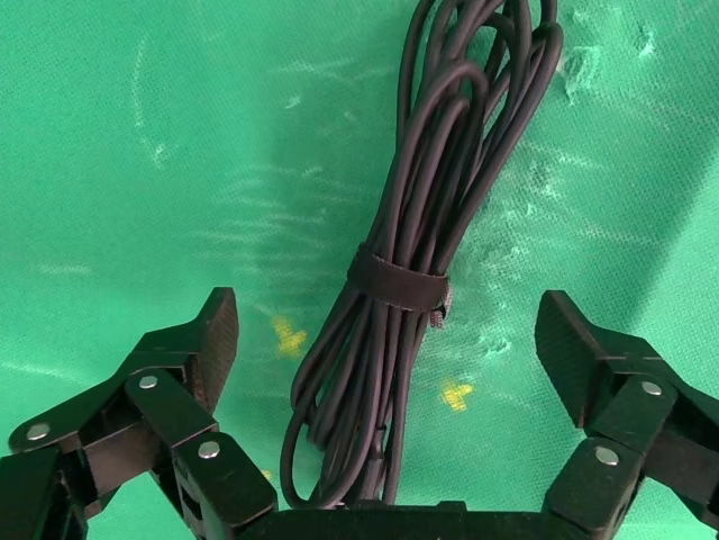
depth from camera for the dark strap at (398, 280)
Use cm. It's about 13.7 centimeters away.
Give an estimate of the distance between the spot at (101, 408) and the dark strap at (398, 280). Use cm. I'd say 7.9 centimeters.
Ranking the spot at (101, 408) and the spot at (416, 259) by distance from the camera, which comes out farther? The more distant is the spot at (416, 259).
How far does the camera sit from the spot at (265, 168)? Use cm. Depth: 16.3 centimeters.
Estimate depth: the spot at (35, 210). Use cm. About 17.1 centimeters.
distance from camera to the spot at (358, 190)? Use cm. 16.2 centimeters.
